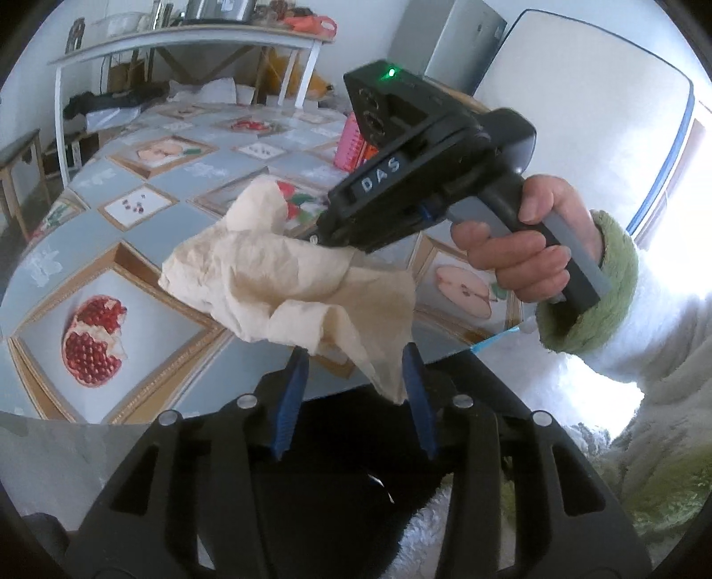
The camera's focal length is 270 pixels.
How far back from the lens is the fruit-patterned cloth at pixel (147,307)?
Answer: The camera is 13.0 centimeters from the fruit-patterned cloth at pixel (147,307).
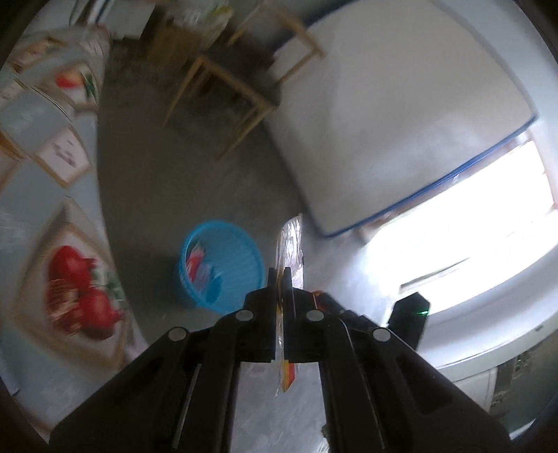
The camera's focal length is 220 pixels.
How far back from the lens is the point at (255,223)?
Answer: The camera is 98.9 centimeters from the point at (255,223).
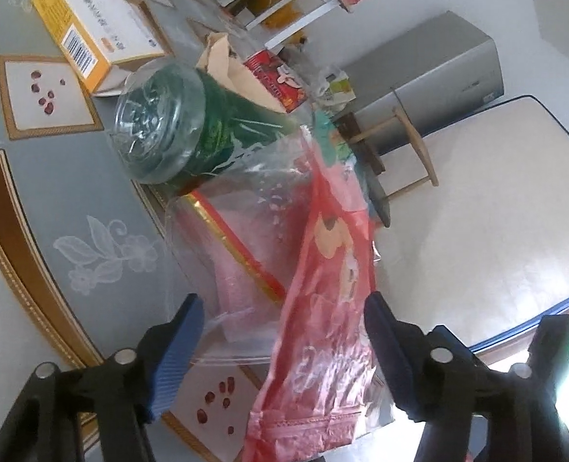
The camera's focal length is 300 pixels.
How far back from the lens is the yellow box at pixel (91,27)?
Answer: The camera is 12.5 centimeters from the yellow box at pixel (91,27).
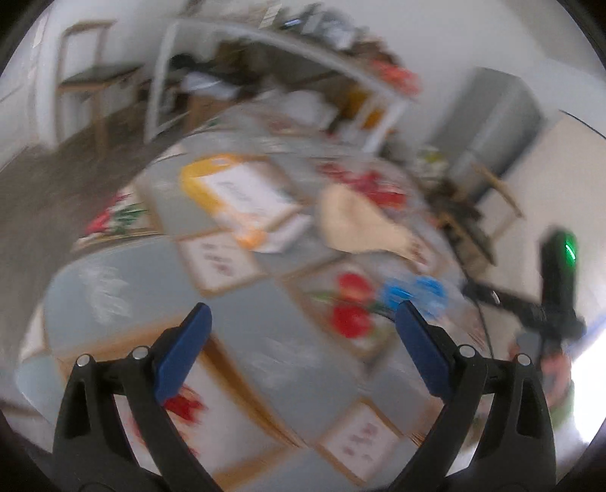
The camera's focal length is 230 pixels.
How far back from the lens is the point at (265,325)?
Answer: The camera is 18.0 centimeters from the point at (265,325).
